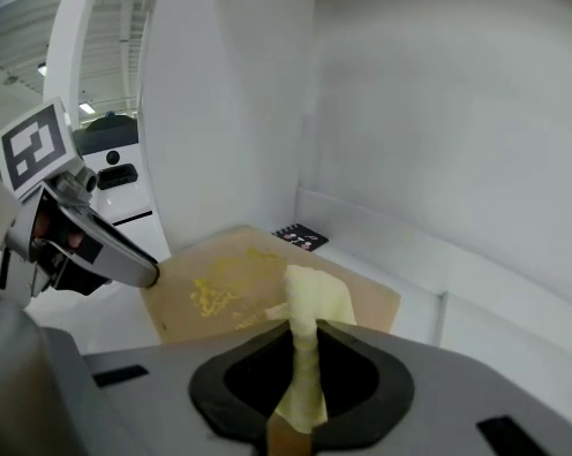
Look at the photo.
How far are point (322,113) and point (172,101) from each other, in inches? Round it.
about 9 in
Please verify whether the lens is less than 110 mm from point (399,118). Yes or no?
no
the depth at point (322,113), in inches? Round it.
about 11 in
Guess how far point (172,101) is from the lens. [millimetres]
about 142 mm
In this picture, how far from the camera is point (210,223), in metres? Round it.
about 0.22 m
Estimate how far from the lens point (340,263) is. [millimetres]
about 251 mm
